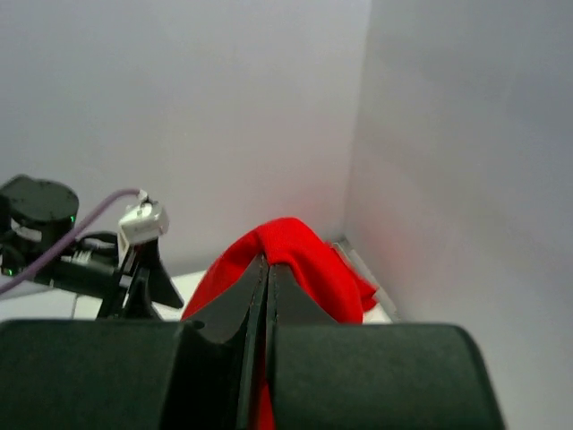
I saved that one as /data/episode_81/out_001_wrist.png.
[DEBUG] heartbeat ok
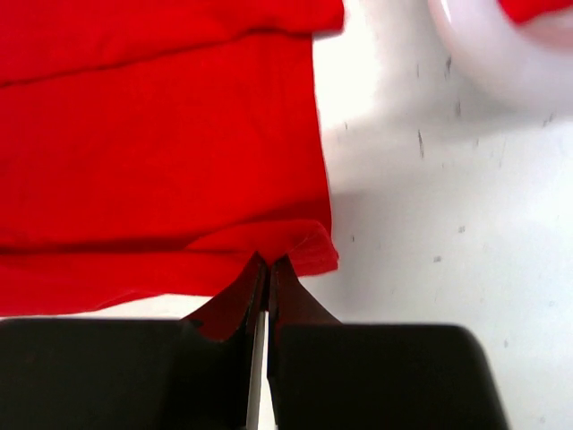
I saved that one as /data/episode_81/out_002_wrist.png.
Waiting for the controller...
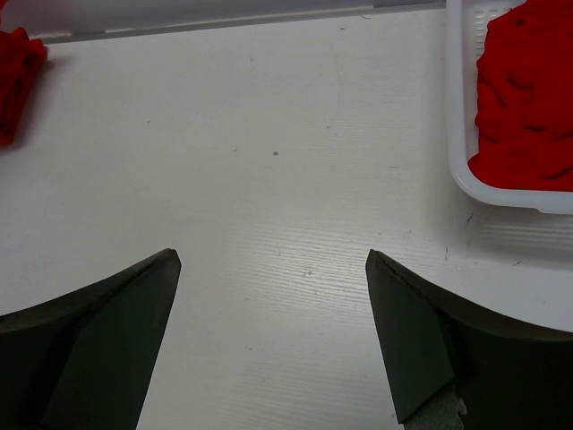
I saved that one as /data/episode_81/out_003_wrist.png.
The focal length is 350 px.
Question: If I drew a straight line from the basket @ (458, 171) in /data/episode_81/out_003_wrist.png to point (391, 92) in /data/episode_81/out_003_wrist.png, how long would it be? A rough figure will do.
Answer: About 0.19 m, straight-line.

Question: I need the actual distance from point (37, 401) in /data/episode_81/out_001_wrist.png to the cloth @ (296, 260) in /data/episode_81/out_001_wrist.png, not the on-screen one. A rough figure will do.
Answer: It's about 0.10 m.

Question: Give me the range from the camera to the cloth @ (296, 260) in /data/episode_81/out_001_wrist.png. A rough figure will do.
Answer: Its depth is about 0.13 m.

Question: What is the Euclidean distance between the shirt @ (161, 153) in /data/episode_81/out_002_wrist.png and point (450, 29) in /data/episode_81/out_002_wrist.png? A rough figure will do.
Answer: 0.17 m or so.

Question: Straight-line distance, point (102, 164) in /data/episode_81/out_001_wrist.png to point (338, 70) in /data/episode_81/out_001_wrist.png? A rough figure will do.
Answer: Straight line: 0.55 m.

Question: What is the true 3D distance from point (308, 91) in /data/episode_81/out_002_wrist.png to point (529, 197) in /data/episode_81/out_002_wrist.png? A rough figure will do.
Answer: They're about 0.14 m apart.

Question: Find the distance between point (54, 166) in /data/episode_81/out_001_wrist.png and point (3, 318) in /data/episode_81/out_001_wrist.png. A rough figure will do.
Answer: Roughly 0.38 m.

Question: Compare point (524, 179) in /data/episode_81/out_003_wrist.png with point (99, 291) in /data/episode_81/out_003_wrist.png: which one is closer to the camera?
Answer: Point (99, 291) in /data/episode_81/out_003_wrist.png sits closer.

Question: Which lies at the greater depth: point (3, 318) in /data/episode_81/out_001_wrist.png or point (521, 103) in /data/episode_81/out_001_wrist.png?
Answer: Point (3, 318) in /data/episode_81/out_001_wrist.png sits farther back.

